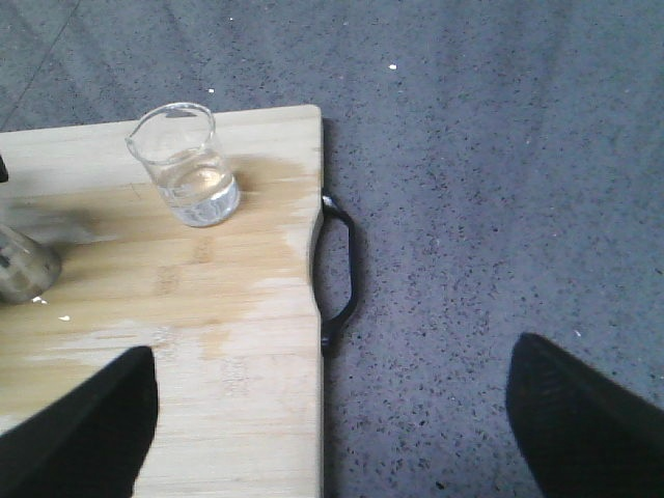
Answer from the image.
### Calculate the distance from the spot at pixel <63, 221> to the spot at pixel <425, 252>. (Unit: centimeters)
23.4cm

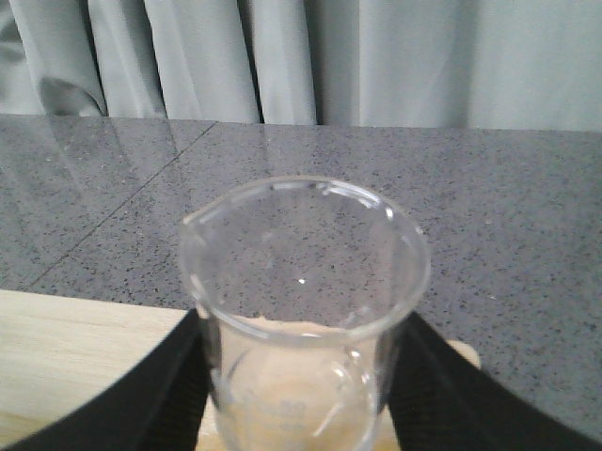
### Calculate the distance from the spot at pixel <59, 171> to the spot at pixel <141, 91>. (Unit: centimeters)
15.3cm

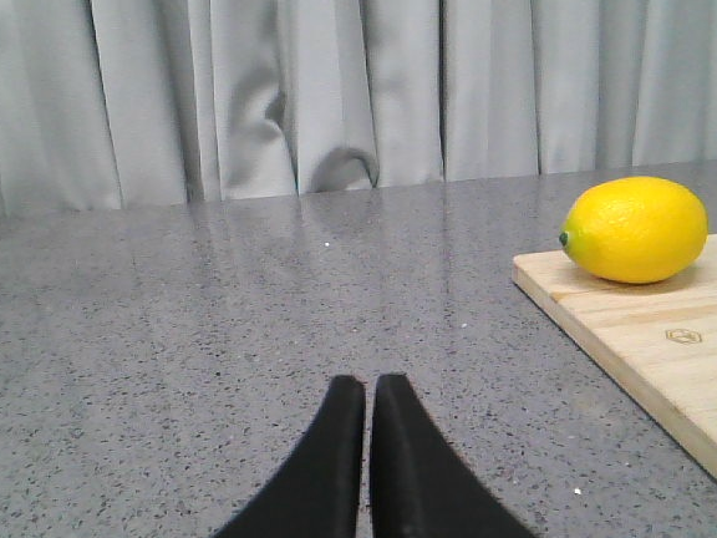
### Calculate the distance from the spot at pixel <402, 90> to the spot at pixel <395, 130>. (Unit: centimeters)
4.8cm

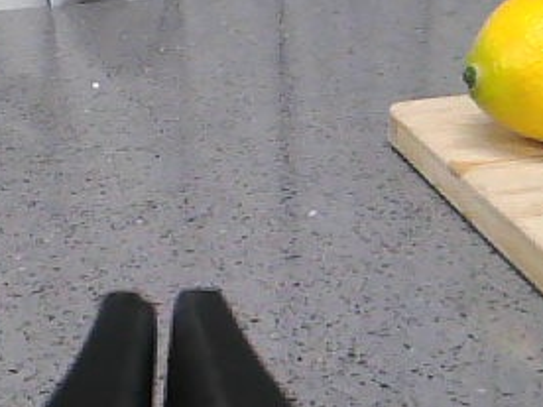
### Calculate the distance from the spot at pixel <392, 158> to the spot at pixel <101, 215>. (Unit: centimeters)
13.0cm

